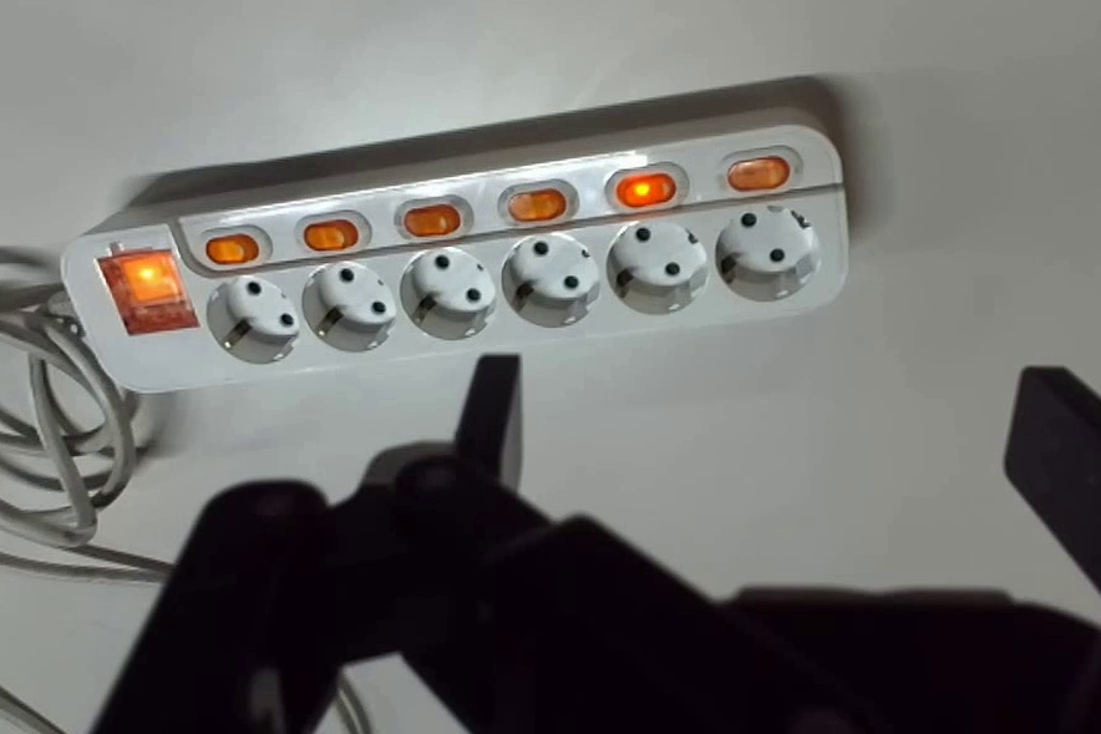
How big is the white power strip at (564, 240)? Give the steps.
Actual size ≈ 31.0 cm
Opposite edges: (74, 302), (845, 205)
Apparent size = √((845 - 74)² + (302 - 205)²) = 777 px
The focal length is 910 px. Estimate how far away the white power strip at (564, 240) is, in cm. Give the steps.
Distance from the camera = focal length · actual size / apparent size = 910 · 31.0 / 777 = 36.3 cm
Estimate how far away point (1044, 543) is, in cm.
43.8
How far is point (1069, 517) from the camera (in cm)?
14.2
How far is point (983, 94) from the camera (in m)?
0.350
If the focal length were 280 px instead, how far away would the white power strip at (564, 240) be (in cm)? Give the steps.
Distance from the camera = focal length · actual size / apparent size = 280 · 31.0 / 777 = 11.2 cm
